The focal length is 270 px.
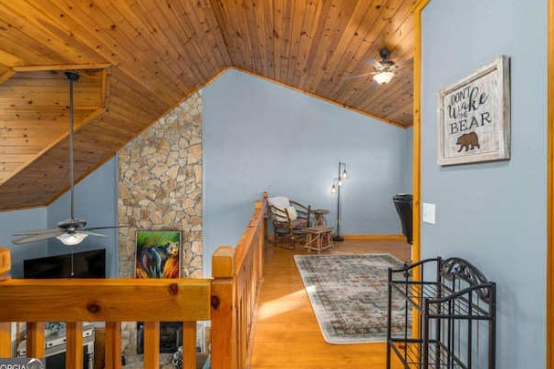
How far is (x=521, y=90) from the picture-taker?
3.75ft

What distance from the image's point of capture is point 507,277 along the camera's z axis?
1221 millimetres

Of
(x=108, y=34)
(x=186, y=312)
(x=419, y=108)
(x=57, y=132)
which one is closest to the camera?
(x=186, y=312)

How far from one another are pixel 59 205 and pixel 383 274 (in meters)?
6.20

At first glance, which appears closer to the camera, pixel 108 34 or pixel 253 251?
pixel 253 251

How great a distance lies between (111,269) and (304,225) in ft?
13.4

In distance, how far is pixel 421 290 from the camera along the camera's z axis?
1739 mm

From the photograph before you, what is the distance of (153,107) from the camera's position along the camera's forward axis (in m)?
5.10

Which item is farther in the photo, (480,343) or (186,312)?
(480,343)

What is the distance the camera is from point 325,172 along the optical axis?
575cm

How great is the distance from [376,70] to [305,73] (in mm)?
1828

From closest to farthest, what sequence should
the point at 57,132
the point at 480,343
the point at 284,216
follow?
the point at 480,343 < the point at 57,132 < the point at 284,216

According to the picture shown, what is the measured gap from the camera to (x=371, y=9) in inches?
103

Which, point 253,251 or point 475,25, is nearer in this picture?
point 475,25

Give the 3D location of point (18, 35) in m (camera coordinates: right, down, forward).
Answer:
(-2.26, -1.30, 2.40)

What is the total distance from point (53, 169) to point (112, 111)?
1505 mm

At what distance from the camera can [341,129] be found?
5.75 m

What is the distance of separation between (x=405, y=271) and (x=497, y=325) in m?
0.54

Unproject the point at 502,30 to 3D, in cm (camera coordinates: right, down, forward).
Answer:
(103, -71, 124)

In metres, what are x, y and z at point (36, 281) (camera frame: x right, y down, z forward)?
(-0.84, 0.34, 0.97)

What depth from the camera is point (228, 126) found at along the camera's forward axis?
5.72 meters

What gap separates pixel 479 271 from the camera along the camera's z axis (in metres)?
1.39

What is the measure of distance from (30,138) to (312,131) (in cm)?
462
